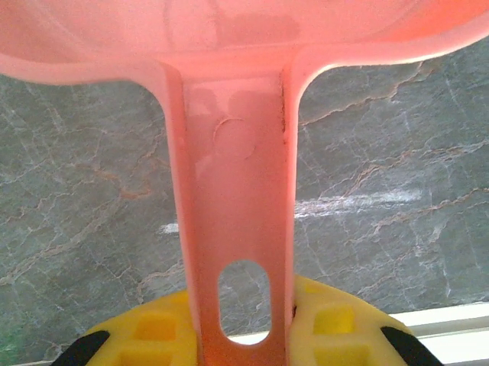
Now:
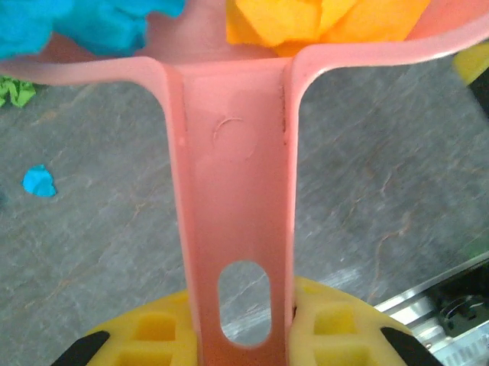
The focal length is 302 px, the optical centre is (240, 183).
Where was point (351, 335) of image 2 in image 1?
on the gripper
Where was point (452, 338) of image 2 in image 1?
out of view
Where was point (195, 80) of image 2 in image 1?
moved
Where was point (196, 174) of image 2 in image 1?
moved
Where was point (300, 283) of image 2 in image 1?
on the gripper
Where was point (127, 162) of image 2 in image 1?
out of view
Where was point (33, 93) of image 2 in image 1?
out of view
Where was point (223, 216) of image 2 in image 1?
moved
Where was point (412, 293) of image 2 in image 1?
out of view
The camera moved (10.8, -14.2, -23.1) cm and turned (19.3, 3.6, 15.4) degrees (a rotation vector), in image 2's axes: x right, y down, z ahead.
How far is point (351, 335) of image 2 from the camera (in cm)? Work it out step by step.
Match in image 1: it moves with the camera, so can't triangulate
Depth by eye: about 6.3 cm
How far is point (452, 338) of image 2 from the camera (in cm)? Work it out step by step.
Match in image 1: out of view, so can't triangulate
Depth by eye: about 41.6 cm
